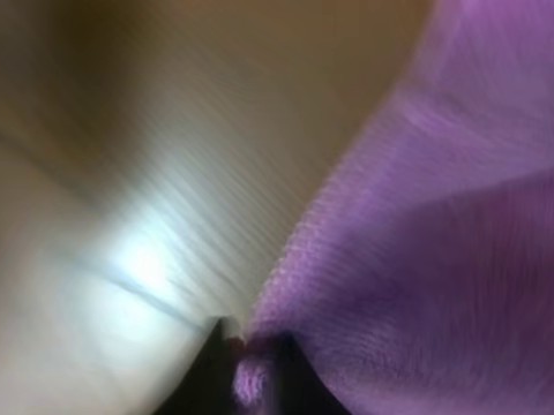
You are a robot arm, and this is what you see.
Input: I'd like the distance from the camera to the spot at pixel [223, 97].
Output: ~7.4 inches
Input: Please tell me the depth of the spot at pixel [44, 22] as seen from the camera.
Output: ~7.9 inches
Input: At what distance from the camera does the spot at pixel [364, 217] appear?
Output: ~6.7 inches
